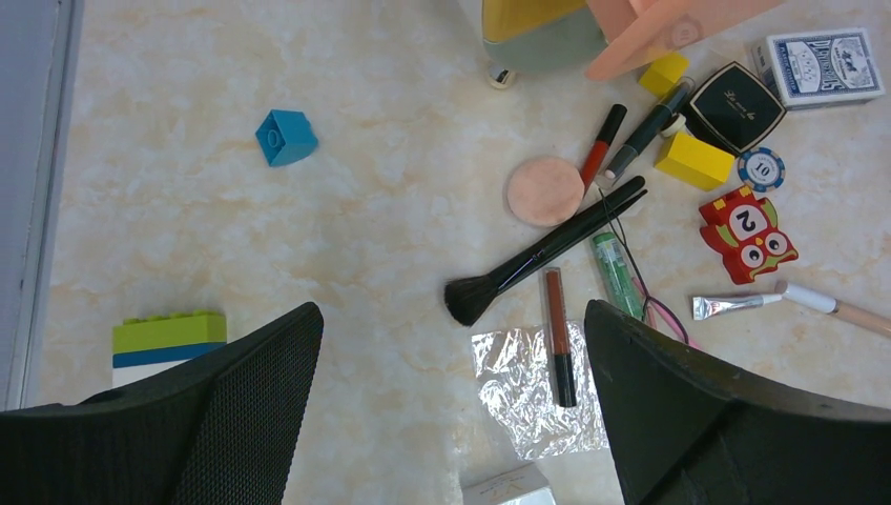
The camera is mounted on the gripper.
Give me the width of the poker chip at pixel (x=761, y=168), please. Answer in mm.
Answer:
Best guess: 39 millimetres.
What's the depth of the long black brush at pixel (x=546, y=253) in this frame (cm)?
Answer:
35.2 centimetres or so.
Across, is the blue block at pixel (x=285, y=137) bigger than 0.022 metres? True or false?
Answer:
true
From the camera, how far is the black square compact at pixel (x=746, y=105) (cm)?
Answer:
It's 37.1 centimetres away.
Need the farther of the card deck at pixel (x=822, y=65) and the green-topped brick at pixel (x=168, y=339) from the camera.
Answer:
I think the card deck.
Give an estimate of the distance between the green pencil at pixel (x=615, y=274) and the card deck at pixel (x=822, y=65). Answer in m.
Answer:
Straight line: 0.261 metres.
